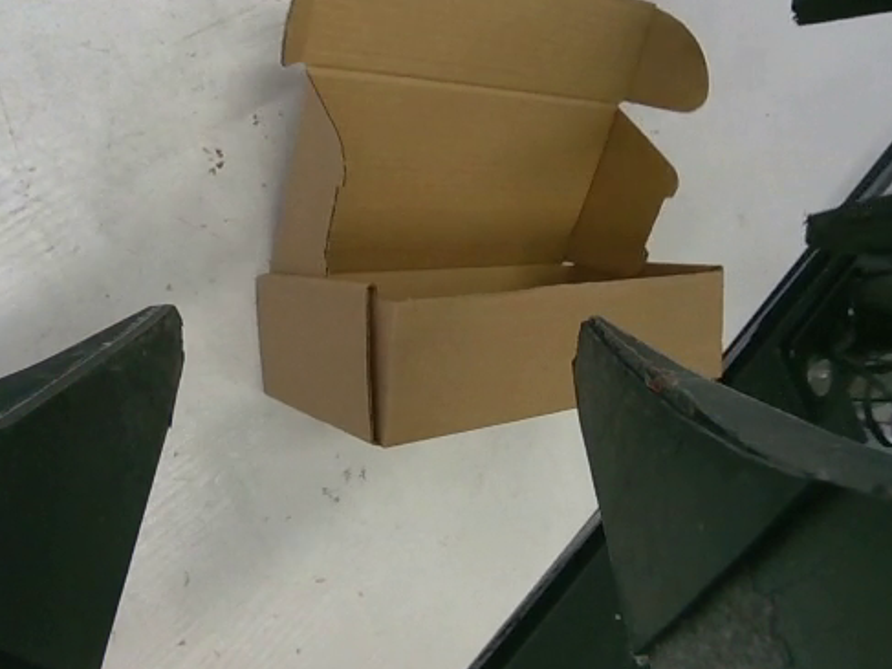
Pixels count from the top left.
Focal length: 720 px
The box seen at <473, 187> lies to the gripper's right.
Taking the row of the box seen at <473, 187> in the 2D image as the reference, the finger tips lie below it.
